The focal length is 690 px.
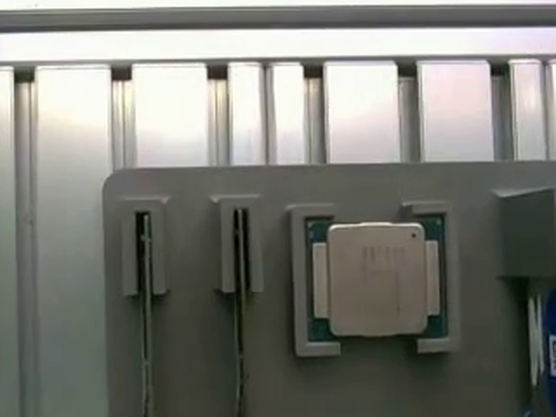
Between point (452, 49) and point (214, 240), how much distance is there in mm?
130

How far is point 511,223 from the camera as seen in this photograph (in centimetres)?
28.5

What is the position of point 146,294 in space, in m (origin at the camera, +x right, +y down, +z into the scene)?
(-0.047, 0.031, 0.240)

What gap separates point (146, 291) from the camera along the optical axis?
24.1 centimetres

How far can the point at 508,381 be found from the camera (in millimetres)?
287

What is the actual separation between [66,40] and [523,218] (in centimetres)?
19.5

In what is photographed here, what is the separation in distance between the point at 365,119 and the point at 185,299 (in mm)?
107

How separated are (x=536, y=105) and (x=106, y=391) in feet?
0.708

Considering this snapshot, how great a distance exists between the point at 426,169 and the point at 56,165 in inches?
5.96

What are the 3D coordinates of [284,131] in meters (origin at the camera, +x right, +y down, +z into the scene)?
(0.002, -0.032, 0.289)

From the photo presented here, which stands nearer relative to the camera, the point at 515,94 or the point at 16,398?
the point at 16,398

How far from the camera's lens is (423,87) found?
0.300m

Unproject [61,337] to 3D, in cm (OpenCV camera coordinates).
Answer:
(-8.7, 5.2, 26.5)

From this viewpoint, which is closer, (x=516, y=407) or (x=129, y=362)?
(x=129, y=362)

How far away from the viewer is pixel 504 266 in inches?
11.41

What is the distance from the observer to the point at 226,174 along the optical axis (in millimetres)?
276

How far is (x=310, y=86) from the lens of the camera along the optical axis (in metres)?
0.296

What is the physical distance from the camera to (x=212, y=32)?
0.289m

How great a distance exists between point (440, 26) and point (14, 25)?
182 mm

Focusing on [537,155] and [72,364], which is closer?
[72,364]

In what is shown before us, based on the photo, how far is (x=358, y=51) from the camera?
298 millimetres
